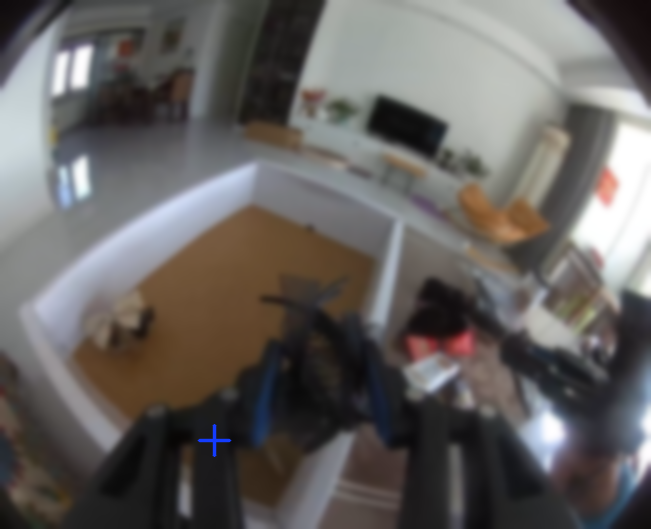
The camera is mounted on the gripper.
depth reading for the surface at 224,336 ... 288 millimetres
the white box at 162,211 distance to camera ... 277 millimetres
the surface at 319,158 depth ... 2455 millimetres
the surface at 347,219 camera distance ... 456 millimetres
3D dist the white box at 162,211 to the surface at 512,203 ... 2825 millimetres
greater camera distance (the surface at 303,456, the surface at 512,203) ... the surface at 512,203
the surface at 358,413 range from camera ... 100 millimetres
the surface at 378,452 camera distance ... 232 millimetres
